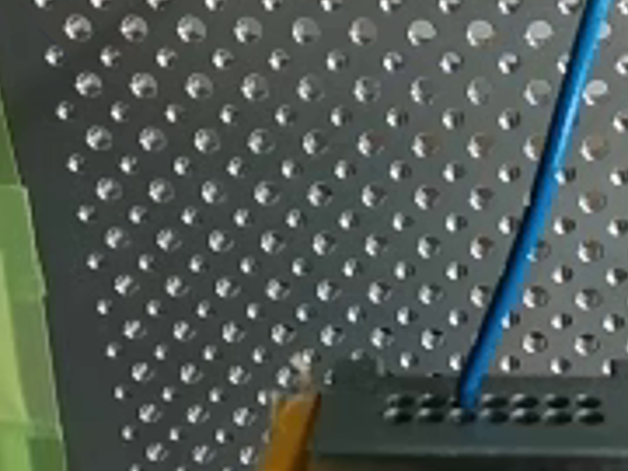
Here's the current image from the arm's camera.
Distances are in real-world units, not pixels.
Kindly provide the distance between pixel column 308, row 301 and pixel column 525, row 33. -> 5.3 inches
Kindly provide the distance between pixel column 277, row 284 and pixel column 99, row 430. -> 4.3 inches
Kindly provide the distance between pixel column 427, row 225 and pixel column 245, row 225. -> 2.7 inches
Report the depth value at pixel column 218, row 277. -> 16.4 inches
